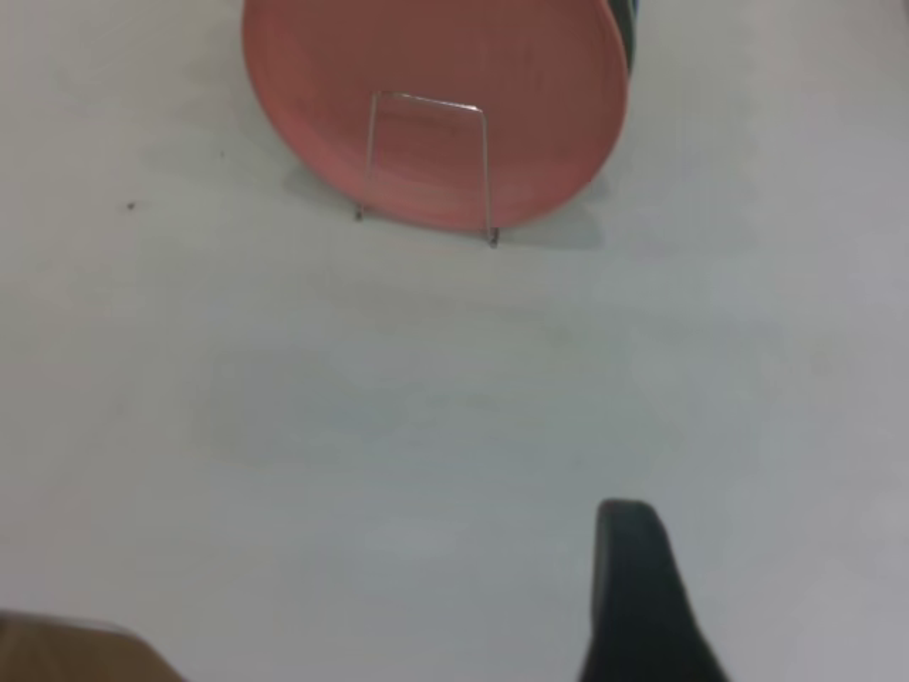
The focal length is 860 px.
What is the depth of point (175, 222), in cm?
52.9
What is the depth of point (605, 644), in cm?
8.8
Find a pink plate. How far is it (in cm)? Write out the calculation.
Position in the image: (537, 63)
Edge pixels: (269, 115), (624, 115)
Size in the image = 624 - 269 = 355 px
Physical size: about 20.5 cm
Depth = focal length * physical size / size in the image = 860 * 20.5 / 355 = 49.7 cm
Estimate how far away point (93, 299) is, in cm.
49.9
